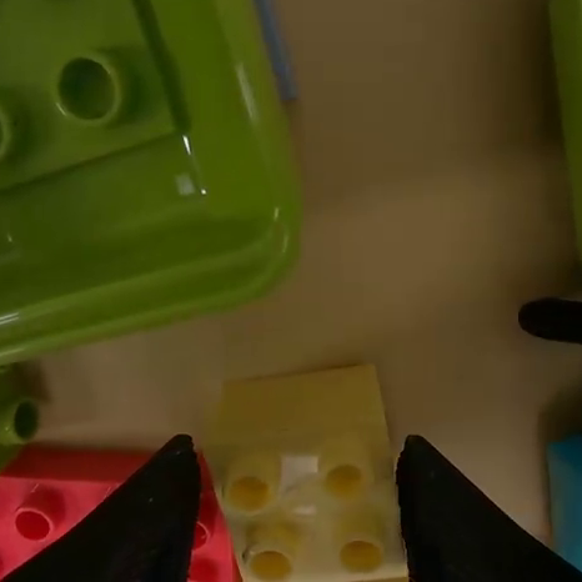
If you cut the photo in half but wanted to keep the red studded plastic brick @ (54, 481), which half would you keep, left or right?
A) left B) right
A
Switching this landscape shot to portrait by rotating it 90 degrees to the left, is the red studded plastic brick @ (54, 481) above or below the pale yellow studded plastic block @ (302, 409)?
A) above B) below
B
